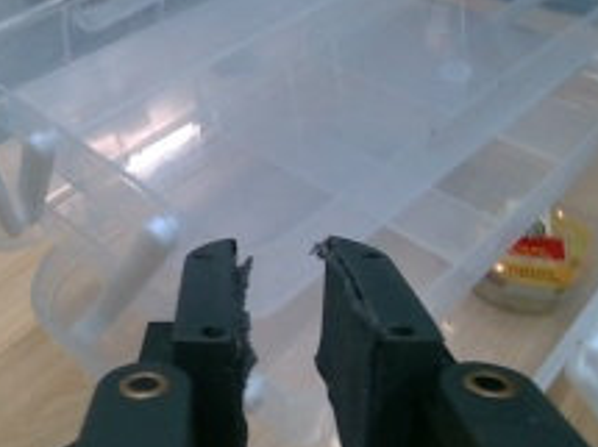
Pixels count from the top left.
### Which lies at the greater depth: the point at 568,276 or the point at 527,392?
point at 568,276

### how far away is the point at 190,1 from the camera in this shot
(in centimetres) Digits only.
30.3

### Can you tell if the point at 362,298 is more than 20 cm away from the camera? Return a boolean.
False

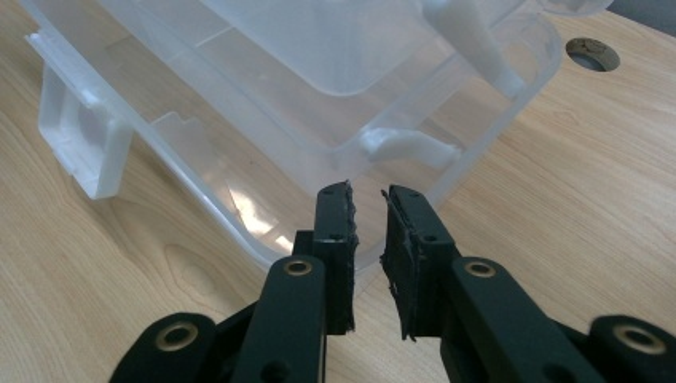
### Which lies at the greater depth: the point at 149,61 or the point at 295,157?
point at 149,61

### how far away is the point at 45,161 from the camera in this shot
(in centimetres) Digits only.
24.1

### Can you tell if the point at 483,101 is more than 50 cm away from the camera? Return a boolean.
False

